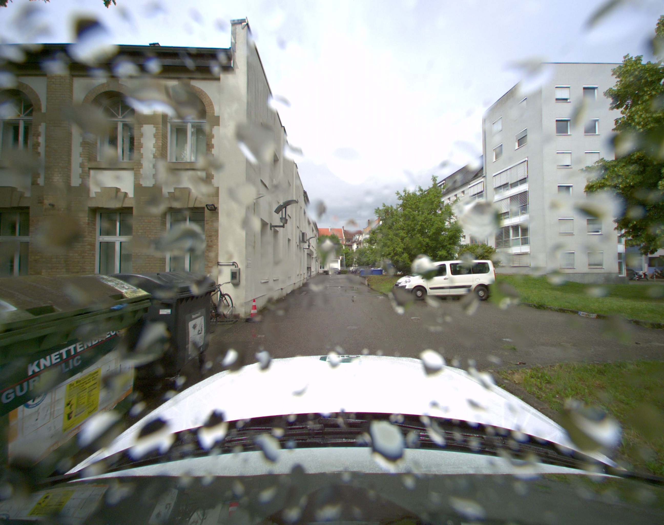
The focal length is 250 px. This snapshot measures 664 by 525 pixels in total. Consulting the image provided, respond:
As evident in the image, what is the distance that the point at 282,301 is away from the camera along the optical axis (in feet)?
34.8

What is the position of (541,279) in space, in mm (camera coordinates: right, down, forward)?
(15960, 1400, 19381)

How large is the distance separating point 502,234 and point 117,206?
105 ft

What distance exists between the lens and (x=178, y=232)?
765 cm

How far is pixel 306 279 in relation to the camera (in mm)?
27322

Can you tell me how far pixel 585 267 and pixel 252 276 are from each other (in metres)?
29.3

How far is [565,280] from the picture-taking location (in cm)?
1940

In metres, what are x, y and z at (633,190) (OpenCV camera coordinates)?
(13.32, -3.14, 11.17)

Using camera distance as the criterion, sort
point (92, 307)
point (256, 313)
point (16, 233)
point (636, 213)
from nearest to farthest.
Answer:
point (92, 307), point (256, 313), point (16, 233), point (636, 213)

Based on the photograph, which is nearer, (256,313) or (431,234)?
(256,313)

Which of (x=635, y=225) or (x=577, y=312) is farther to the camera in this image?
(x=635, y=225)

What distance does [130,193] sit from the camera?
7437 mm

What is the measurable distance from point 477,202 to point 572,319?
2912 cm

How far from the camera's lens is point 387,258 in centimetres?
2217

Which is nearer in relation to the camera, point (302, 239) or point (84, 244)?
point (84, 244)

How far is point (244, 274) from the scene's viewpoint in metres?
7.29

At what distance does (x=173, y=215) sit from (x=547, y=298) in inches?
585

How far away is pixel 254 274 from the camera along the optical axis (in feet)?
26.7

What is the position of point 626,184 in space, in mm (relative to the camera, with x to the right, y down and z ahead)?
(11717, -3063, 10029)

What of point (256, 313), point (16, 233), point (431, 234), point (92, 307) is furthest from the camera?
point (431, 234)

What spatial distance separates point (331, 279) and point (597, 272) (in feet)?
85.8

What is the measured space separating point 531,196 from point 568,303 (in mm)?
20033

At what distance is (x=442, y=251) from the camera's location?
18920mm
